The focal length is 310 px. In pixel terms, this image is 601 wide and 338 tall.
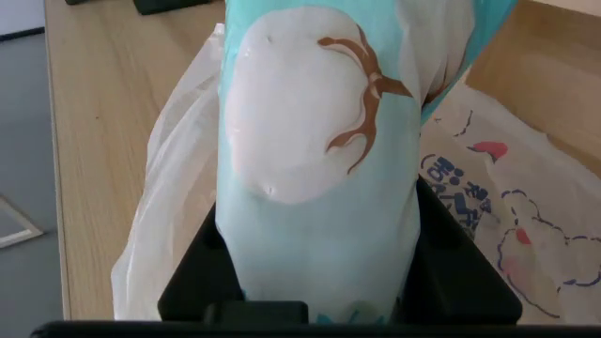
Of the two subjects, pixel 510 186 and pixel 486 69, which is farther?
pixel 486 69

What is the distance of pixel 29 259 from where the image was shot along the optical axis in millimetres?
1265

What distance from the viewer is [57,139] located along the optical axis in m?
0.39

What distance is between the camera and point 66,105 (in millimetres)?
447

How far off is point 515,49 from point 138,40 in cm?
62.1

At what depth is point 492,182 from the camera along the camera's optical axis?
25.0 cm

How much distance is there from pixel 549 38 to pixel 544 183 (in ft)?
0.70

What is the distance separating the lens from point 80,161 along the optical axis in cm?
36.4

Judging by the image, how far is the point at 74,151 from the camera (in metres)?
0.38

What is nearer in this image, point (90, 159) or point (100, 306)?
point (100, 306)

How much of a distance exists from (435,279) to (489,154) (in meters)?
0.21

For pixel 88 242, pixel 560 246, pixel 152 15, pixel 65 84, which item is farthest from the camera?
pixel 152 15

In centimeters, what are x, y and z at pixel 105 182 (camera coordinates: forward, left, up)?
(33.8, 21.3, -1.5)

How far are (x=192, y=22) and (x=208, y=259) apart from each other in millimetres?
703

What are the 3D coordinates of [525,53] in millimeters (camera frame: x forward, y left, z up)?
(346, -256, 131)

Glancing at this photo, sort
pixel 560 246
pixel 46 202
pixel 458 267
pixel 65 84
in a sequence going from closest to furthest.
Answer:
pixel 458 267 → pixel 560 246 → pixel 65 84 → pixel 46 202

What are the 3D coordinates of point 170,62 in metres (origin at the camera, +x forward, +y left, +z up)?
(0.530, 0.222, 0.185)

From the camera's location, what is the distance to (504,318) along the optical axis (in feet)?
0.20

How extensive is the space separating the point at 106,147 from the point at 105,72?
0.683 feet

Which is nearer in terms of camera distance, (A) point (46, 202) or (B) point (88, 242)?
(B) point (88, 242)

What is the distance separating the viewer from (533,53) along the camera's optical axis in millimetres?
341

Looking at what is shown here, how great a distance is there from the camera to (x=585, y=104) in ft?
1.05

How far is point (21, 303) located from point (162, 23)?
3.942ft
